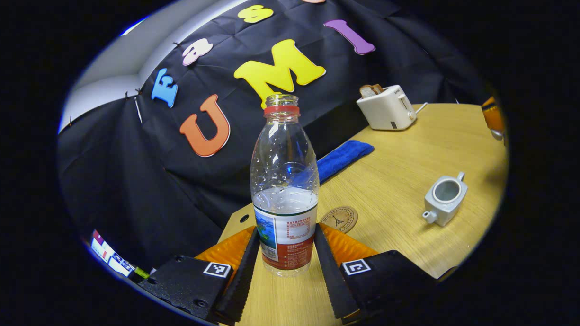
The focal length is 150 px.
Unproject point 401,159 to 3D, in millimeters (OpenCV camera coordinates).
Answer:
(290, -11, 317)

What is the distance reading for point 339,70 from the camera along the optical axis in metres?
0.517

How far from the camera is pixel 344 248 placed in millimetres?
88

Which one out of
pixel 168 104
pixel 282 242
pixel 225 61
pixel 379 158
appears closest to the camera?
pixel 282 242

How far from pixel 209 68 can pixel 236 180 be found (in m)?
0.672

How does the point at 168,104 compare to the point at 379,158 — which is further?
the point at 168,104

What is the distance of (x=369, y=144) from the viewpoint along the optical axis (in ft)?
1.620

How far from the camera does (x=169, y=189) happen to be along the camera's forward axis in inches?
24.11

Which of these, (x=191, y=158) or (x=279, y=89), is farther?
(x=191, y=158)

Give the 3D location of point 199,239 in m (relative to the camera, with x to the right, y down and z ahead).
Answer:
(-0.472, 0.452, 0.586)

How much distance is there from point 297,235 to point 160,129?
985mm

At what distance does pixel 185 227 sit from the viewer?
0.571 meters

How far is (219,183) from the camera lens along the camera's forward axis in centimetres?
69.4

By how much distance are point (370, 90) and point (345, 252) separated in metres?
0.580

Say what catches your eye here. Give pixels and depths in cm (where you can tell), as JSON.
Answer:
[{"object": "folded blue cloth", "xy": [344, 157], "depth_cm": 48.3}, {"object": "round brown coaster", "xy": [339, 219], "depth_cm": 26.3}, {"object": "red neck ring", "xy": [282, 110]}, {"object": "white toaster", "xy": [386, 109], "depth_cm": 39.2}, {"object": "light wooden table", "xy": [402, 156], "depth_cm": 32.3}]

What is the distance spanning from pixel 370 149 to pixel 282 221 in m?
0.437

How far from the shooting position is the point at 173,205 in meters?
0.584

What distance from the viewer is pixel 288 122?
0.357 feet
